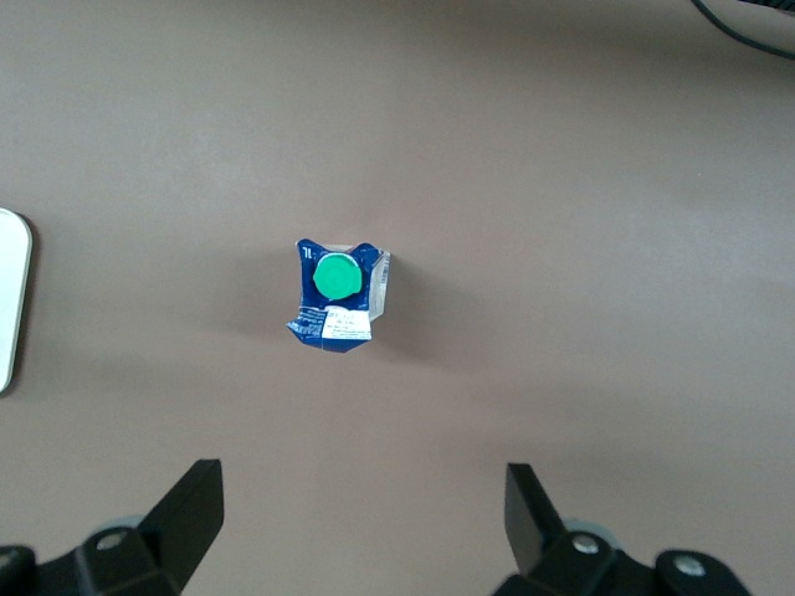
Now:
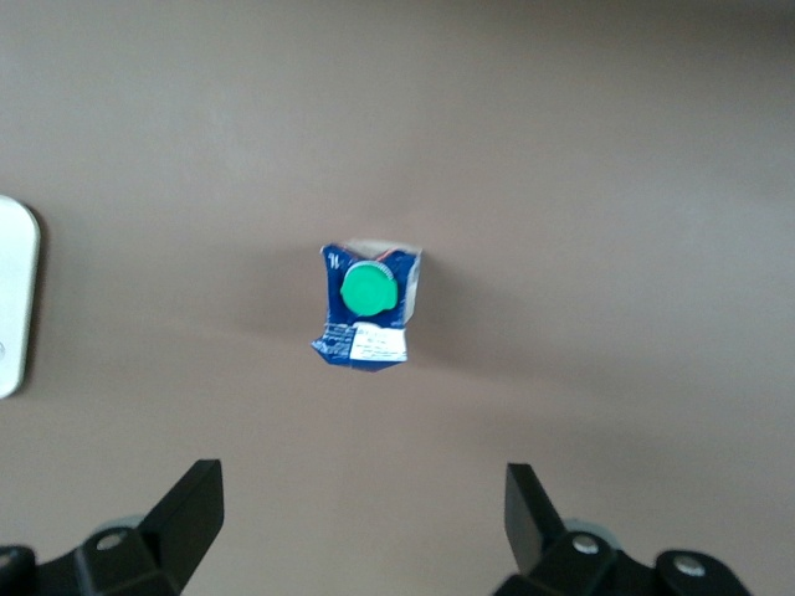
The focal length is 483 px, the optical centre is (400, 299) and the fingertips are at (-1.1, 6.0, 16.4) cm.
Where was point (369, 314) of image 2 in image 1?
[338, 298]
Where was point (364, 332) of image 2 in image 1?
[334, 314]
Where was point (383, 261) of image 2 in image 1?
[350, 253]
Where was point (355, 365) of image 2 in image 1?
[326, 345]
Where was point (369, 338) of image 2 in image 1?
[338, 319]
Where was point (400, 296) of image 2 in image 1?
[366, 281]
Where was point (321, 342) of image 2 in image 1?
[295, 323]
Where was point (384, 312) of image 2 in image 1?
[352, 296]
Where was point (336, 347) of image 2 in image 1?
[309, 327]
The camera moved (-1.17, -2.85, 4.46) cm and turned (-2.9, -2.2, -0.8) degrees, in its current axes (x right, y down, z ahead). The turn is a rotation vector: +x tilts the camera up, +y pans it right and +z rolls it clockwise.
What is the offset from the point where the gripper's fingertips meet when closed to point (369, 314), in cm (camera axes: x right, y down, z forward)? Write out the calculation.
In image 1: (338, 298)
Lens distortion: small
Corrected for the turn = (338, 298) rotated by (2.9, 2.2, 0.8) degrees = (357, 273)
Parallax in y = 273 - 314 = -41 px
Pixels from centre = 273 - 299 = -26 px
Depth = (focal length * move down - pixels from centre * move ahead) / parallax = (483 * (-2.85) - (-26) * 4.46) / (-41) = (-1376.55 - (-115.96)) / (-41) = -1260.59 / (-41) = 30.7 cm
Right of the camera = (x - centre x) * depth / focal length = (369 - 400) * 30.7 / 483 = -2.0 cm
Down from the camera = (y - centre y) * depth / focal length = (314 - 299) * 30.7 / 483 = 1.0 cm
From the fingertips = (right, down, depth) - fingertips = (-2.0, 1.0, 30.7) - (-1.1, 6.0, 16.4) = (-0.9, -5.0, 14.3) cm
Is that point where the fingertips would close? no
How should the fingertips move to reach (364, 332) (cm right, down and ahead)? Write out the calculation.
In image 1: (334, 314)
Lens distortion: small
Corrected for the turn = (334, 314) rotated by (2.9, 2.2, 0.8) degrees = (353, 289)
Parallax in y = 289 - 332 = -43 px
Pixels from centre = 289 - 299 = -10 px
Depth = (focal length * move down - pixels from centre * move ahead) / parallax = (483 * (-2.85) - (-10) * 4.46) / (-43) = (-1376.55 - (-44.6)) / (-43) = -1331.95 / (-43) = 31.0 cm
Right of the camera = (x - centre x) * depth / focal length = (364 - 400) * 31.0 / 483 = -2.3 cm
Down from the camera = (y - centre y) * depth / focal length = (332 - 299) * 31.0 / 483 = 2.1 cm
From the fingertips = (right, down, depth) - fingertips = (-2.3, 2.1, 31.0) - (-1.1, 6.0, 16.4) = (-1.2, -3.9, 14.6) cm
Is that point where the fingertips would close? no
